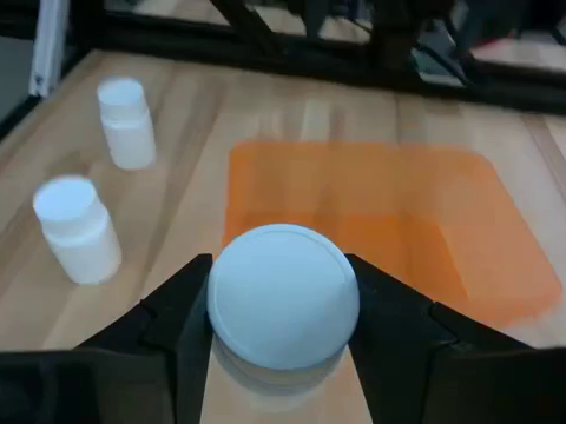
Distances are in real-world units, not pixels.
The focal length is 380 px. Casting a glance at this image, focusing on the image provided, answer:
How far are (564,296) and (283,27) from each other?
0.446 metres

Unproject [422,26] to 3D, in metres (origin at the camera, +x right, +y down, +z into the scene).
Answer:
(0.143, -0.192, 0.409)

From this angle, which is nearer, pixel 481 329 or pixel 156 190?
pixel 481 329

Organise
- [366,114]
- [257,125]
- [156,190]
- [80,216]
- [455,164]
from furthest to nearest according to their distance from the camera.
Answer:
[366,114] → [257,125] → [156,190] → [455,164] → [80,216]

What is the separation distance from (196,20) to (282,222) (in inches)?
12.79

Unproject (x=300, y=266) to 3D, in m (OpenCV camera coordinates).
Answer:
(0.004, 0.013, 0.093)

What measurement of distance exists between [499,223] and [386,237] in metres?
0.085

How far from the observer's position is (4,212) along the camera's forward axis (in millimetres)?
285

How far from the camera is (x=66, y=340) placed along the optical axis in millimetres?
230

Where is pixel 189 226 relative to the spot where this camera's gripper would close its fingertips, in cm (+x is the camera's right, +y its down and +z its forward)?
(-7.4, -0.6, 18.9)

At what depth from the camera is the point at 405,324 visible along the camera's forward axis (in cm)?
7.3

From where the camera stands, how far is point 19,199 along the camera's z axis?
0.969ft

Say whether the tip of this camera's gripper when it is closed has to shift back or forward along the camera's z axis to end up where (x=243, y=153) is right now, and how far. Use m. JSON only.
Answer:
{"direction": "forward", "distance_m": 0.161}

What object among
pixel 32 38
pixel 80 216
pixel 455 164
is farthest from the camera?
pixel 32 38

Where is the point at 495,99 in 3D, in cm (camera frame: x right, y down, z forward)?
(23.6, -12.6, 45.0)

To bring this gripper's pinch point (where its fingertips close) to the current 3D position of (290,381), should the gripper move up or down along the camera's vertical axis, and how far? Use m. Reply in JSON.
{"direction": "down", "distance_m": 0.021}

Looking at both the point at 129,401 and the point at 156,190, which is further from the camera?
the point at 156,190

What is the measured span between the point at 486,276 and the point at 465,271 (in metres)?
0.016

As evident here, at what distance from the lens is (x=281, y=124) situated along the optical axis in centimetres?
39.8

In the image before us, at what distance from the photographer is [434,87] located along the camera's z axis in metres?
0.447

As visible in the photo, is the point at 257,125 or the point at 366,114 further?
the point at 366,114

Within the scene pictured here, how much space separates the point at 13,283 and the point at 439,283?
30.3 cm

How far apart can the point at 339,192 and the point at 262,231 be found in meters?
0.219

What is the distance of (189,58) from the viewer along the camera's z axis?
455mm

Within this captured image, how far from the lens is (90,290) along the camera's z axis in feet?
0.831

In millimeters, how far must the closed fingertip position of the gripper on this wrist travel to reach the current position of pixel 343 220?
217

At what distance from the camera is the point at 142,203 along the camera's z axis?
30.8 centimetres
